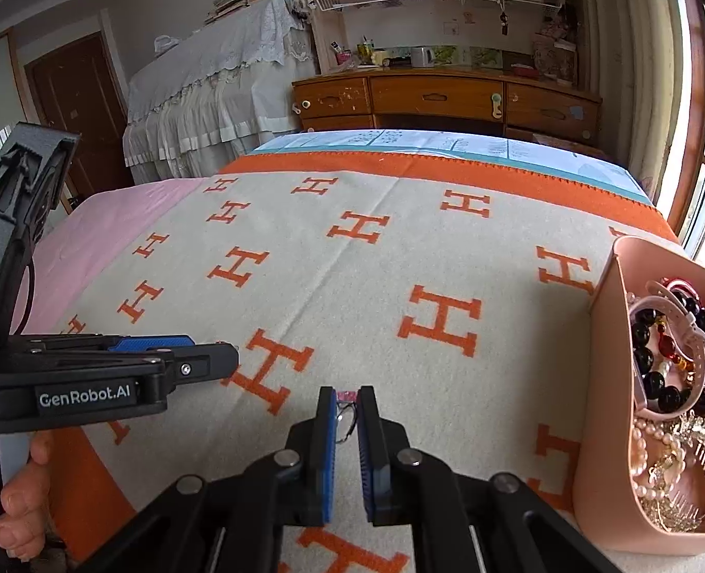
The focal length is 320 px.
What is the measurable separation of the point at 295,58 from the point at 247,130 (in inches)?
16.60

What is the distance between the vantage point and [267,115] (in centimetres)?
120.6

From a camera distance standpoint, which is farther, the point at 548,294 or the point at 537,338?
the point at 548,294

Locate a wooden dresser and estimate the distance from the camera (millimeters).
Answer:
(448, 96), 918 millimeters

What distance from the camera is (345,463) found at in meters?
0.13

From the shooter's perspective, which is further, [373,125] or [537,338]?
[373,125]

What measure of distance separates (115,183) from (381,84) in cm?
259.7

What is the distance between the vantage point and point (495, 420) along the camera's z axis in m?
0.13

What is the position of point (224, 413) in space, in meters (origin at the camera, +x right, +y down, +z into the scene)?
(-0.071, 0.069, 0.154)

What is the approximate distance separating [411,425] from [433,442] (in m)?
0.01

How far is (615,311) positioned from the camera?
0.12m

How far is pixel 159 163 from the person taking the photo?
1.61 metres

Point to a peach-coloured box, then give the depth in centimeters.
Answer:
[602,371], 11.7 centimeters

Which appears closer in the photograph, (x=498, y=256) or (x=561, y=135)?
(x=498, y=256)

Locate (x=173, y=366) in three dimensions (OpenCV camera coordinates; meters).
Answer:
(-0.076, 0.033, 0.115)

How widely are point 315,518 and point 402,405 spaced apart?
0.289ft

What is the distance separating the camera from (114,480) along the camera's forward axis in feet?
0.40

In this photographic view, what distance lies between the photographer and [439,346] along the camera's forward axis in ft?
0.55

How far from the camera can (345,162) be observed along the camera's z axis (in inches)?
15.60
